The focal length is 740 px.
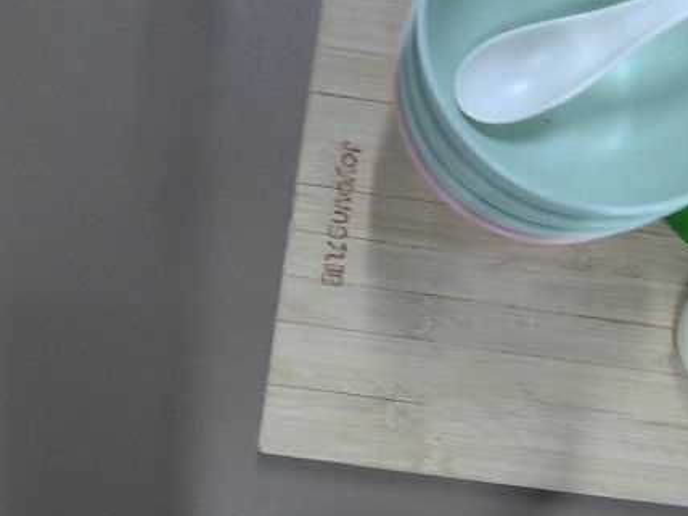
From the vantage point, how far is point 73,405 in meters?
0.357

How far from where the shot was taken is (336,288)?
356 millimetres

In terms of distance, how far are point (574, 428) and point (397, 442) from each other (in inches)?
3.40

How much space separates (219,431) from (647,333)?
0.215 metres

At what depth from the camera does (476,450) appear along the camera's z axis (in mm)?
356

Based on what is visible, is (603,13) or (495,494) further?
(495,494)

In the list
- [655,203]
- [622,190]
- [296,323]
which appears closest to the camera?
[655,203]

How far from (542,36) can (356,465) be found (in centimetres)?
20.6

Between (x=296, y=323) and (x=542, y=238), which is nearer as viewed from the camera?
(x=542, y=238)

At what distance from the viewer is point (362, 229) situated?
0.359m

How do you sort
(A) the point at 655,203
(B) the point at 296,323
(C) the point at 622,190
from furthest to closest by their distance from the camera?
(B) the point at 296,323 > (C) the point at 622,190 > (A) the point at 655,203

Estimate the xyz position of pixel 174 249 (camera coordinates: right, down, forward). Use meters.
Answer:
(-0.084, -0.004, 0.366)

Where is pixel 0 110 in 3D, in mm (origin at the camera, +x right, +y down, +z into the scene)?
(-170, -73, 365)

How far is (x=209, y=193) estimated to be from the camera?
369mm

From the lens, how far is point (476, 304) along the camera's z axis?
0.361 m

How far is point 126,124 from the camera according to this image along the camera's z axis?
14.51 inches

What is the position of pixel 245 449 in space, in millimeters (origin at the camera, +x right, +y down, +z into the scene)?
(-49, 95, 361)

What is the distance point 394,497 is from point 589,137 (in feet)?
0.628

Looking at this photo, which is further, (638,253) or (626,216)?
(638,253)

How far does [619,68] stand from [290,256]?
16.5cm

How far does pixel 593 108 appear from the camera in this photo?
319 millimetres

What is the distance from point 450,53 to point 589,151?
2.75 inches

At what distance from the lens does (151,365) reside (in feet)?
1.185
